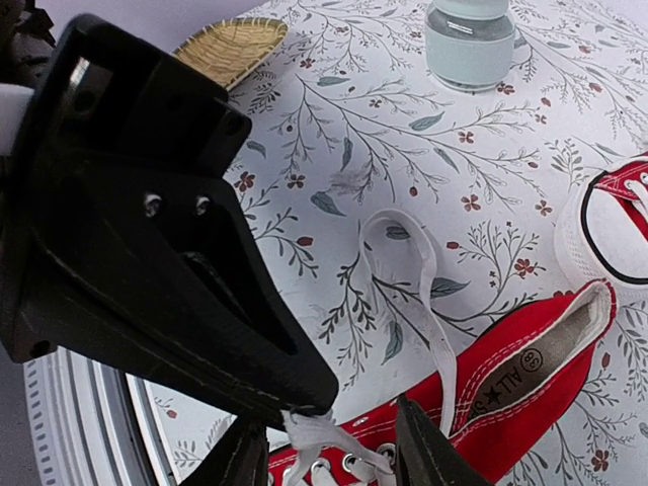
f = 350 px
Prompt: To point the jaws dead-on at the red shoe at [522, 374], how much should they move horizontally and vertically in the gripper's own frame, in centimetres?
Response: Move the gripper 10.3cm right and 4.1cm down.

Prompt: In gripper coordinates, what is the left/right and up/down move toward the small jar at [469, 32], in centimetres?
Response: You'd move 11.1cm right and 14.0cm up.

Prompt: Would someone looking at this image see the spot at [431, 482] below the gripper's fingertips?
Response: Yes.

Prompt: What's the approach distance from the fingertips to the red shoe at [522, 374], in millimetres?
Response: Around 45mm to go.

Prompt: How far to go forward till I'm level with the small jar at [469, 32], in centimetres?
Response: Roughly 20.4cm.

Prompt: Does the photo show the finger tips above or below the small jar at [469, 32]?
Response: In the photo, the finger tips are below the small jar at [469, 32].

